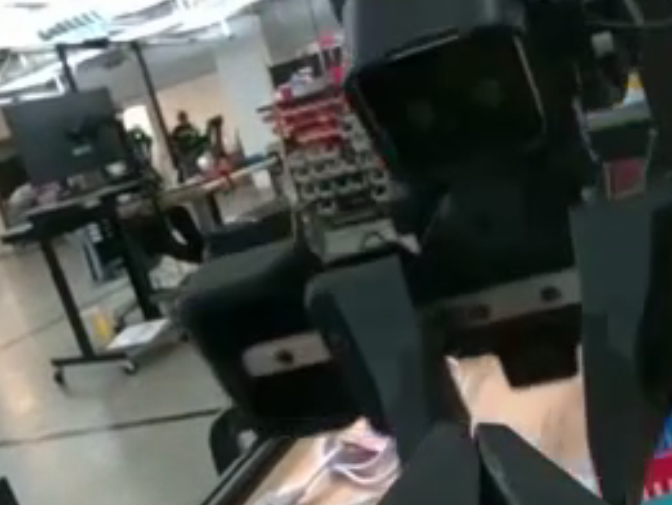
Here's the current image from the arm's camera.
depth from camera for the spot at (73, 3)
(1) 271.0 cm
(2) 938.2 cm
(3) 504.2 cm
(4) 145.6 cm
3
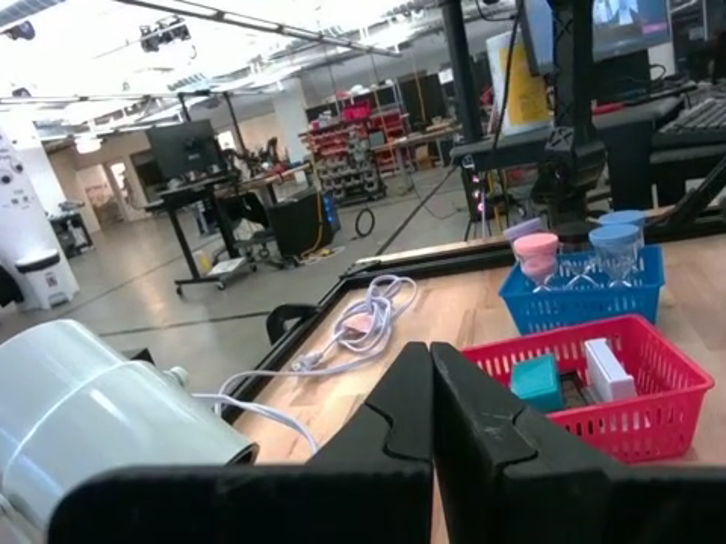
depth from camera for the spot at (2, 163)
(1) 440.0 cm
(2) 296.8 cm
1
